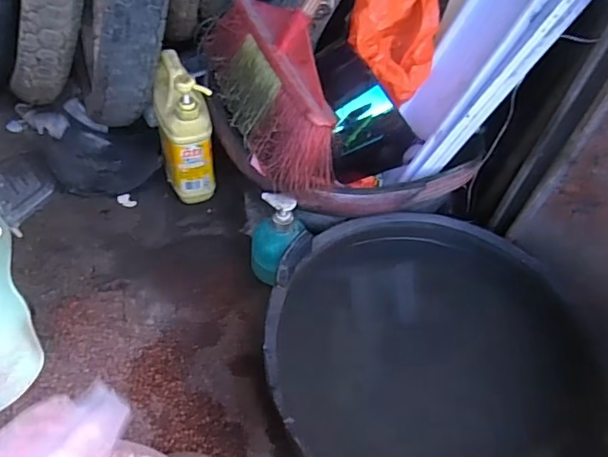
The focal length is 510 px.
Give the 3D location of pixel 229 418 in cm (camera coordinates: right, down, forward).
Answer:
(-10.2, 25.9, 67.4)

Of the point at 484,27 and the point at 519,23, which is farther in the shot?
the point at 484,27

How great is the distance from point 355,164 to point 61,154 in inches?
21.27

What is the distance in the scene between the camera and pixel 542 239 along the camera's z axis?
2.415 ft

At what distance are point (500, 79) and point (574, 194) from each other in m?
0.176

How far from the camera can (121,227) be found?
0.857m

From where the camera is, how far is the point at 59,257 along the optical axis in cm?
79.6

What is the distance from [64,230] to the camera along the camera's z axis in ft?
2.729

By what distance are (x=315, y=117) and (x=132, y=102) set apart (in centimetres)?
32.2

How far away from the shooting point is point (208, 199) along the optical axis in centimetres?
89.3

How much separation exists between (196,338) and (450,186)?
44.4 cm

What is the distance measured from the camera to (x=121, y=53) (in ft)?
2.310

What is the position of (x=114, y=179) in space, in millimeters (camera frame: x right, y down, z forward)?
(-346, -88, 919)

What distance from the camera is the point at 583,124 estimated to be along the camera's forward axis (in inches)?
25.04

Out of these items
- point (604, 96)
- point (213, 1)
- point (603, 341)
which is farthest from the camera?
point (213, 1)

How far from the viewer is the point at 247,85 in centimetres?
73.4

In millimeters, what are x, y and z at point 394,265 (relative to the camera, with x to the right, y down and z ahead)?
(169, 72, 970)

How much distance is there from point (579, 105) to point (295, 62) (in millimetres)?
355

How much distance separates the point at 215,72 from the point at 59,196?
34.4cm

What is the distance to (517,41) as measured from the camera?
657 millimetres

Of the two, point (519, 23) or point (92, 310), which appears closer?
point (519, 23)

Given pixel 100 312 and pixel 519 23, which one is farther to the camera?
pixel 100 312

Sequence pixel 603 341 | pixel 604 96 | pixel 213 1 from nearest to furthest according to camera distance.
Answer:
pixel 604 96 < pixel 603 341 < pixel 213 1
